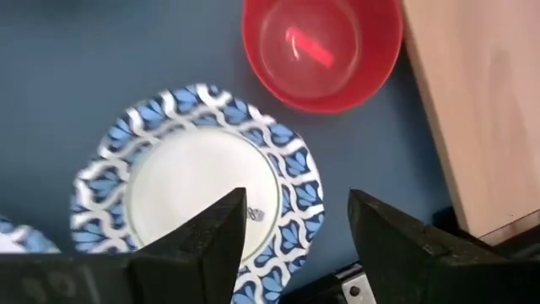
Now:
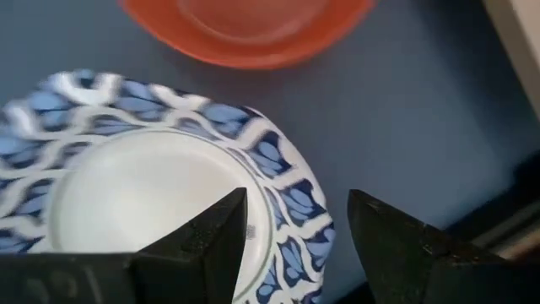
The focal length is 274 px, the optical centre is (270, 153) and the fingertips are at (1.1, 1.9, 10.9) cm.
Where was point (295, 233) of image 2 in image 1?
[297, 216]
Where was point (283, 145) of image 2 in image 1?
[308, 158]
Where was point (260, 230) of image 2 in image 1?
[268, 215]
